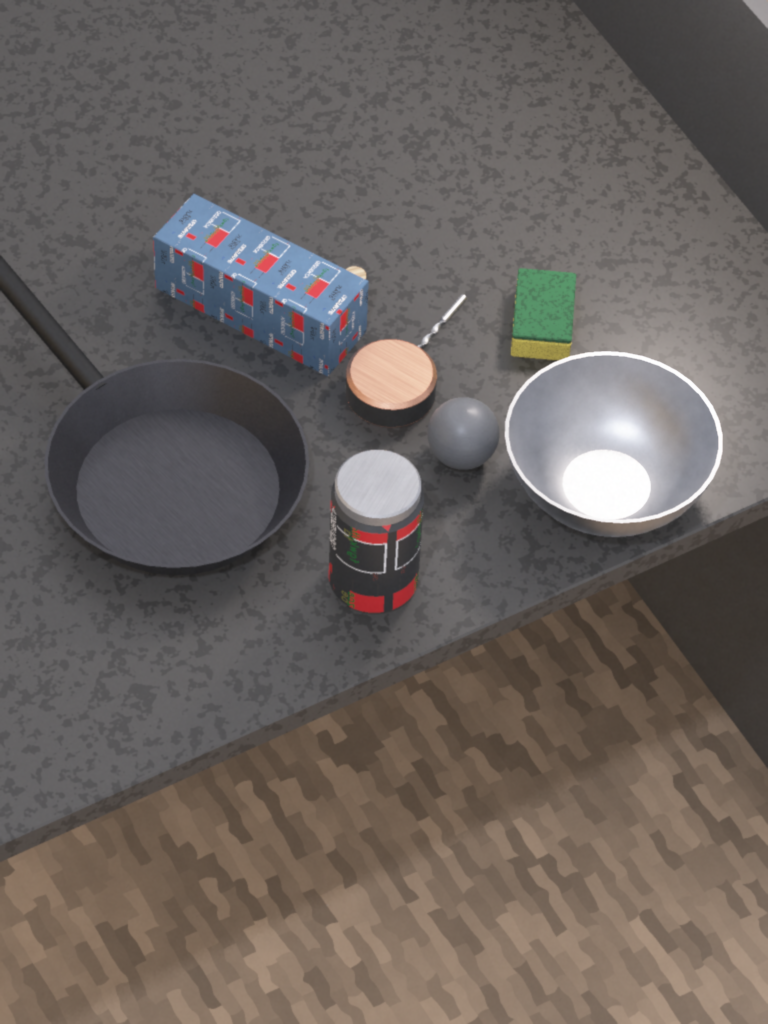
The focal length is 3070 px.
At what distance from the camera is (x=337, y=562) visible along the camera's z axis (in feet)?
8.88

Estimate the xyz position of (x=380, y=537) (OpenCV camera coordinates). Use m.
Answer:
(-0.003, 0.022, 2.647)

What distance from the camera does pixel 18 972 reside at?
3352 millimetres

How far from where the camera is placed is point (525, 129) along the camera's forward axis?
10.204 ft

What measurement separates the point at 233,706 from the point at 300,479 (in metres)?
0.23

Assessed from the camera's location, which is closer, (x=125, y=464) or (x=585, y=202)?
(x=125, y=464)

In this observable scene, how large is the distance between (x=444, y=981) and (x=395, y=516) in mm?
891

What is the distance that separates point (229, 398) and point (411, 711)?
2.654ft

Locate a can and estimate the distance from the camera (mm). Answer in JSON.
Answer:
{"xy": [391, 383], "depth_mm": 2859}

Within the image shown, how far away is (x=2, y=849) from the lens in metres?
2.60

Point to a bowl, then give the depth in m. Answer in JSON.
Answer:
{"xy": [612, 443], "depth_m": 2.861}

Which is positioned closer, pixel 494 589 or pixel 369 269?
pixel 494 589

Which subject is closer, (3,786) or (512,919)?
(3,786)

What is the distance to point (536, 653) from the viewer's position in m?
3.63

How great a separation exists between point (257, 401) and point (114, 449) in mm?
140

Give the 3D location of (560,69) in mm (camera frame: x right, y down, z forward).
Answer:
(182, -456, 3163)

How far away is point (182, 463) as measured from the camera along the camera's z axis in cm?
283.4

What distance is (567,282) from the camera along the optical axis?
294.5 cm

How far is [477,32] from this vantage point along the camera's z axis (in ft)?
10.47
